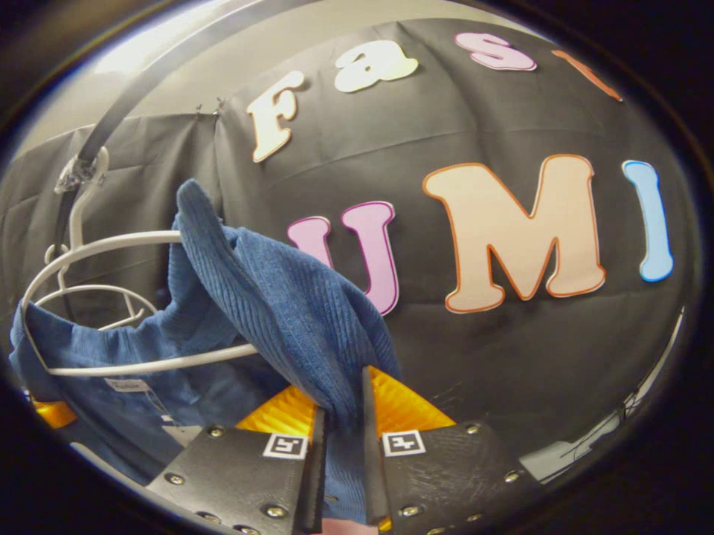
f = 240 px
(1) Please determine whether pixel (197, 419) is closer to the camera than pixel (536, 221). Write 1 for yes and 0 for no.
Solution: 1
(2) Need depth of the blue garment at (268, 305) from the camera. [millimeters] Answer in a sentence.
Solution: The z-distance from the camera to the blue garment at (268, 305) is 100 mm.
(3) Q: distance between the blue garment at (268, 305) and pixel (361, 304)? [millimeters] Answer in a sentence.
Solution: As the crow flies, the blue garment at (268, 305) to pixel (361, 304) is 63 mm.
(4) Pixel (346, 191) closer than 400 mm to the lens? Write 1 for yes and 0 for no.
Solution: 0
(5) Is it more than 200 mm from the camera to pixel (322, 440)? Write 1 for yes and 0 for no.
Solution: 0
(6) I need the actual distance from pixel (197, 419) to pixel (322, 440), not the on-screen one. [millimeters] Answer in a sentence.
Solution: The segment joining pixel (197, 419) and pixel (322, 440) has a length of 126 mm.
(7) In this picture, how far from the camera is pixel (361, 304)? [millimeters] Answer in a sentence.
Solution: The range from the camera to pixel (361, 304) is 145 mm.
